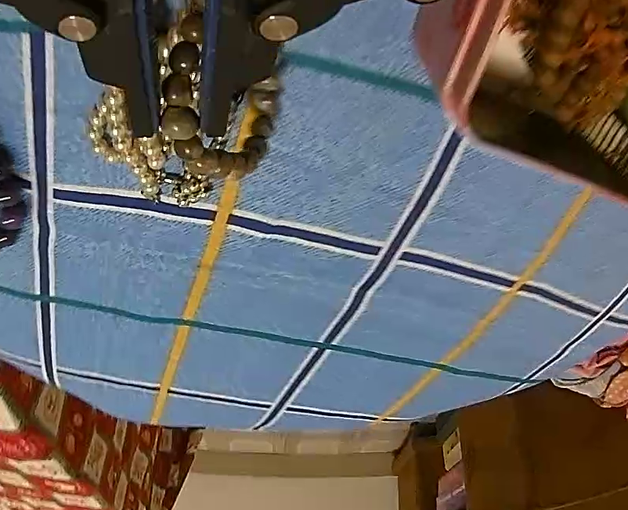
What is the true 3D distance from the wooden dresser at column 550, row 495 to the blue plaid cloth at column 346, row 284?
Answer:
986 mm
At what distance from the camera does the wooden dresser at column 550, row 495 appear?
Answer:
886 mm
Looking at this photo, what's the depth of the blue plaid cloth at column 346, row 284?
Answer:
236 mm
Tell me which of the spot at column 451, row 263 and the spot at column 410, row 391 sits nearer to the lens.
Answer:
the spot at column 451, row 263
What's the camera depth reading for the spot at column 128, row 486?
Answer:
847 mm
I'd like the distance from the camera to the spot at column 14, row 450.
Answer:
483 mm
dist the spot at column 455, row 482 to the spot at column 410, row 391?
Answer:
1290 mm
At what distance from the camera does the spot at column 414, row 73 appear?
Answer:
160 mm
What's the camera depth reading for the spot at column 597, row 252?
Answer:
226 mm
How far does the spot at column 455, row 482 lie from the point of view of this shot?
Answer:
1372 mm
